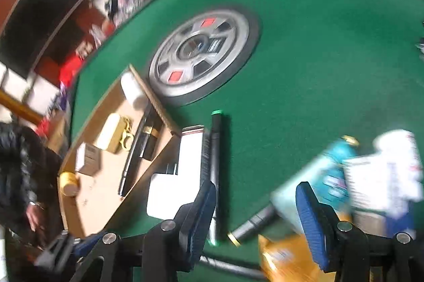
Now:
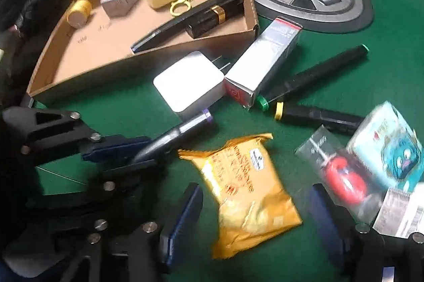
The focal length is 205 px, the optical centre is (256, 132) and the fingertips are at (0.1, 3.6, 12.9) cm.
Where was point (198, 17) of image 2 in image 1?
[140, 145]
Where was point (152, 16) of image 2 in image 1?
[116, 158]
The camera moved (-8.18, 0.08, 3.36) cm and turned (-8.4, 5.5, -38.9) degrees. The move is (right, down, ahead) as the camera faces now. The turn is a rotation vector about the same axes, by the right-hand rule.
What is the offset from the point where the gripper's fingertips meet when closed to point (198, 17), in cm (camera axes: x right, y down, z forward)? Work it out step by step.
Match in image 1: (140, 145)
Lens distortion: too large to triangulate
Estimated depth ≈ 20.3 cm
Right of the camera ≈ -6.7 cm
Down from the camera ≈ -13.4 cm
From the fingertips = (right, down, depth) - fingertips = (-6.7, -13.4, 20.3) - (0.1, 3.6, 12.9) = (-6.8, -17.0, 7.4) cm
Would closing now pinch that exact spot? no
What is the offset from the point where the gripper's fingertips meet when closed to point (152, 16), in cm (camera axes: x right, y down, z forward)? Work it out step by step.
Match in image 1: (116, 158)
Lens distortion: too large to triangulate
Estimated depth ≈ 22.2 cm
Right of the camera ≈ -14.1 cm
Down from the camera ≈ -16.0 cm
From the fingertips = (right, down, depth) - fingertips = (-14.1, -16.0, 22.2) - (0.1, 3.6, 12.9) = (-14.2, -19.6, 9.3) cm
Would closing now pinch that exact spot? no
